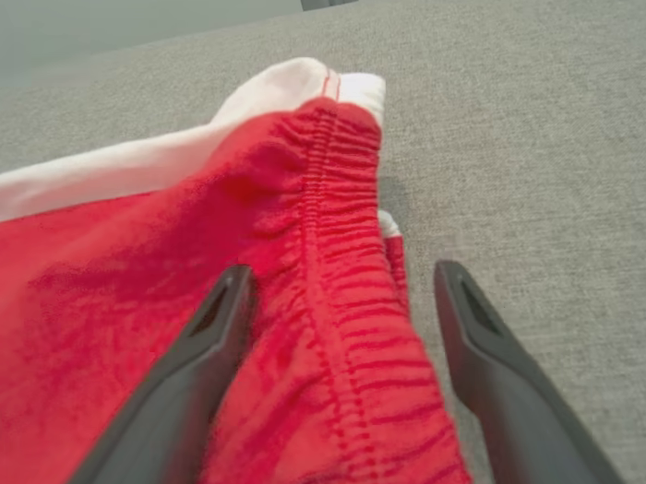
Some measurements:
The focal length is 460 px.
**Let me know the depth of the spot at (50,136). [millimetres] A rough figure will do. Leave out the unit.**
241

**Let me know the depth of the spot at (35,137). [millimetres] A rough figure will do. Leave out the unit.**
243

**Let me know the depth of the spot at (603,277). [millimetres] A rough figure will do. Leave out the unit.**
122

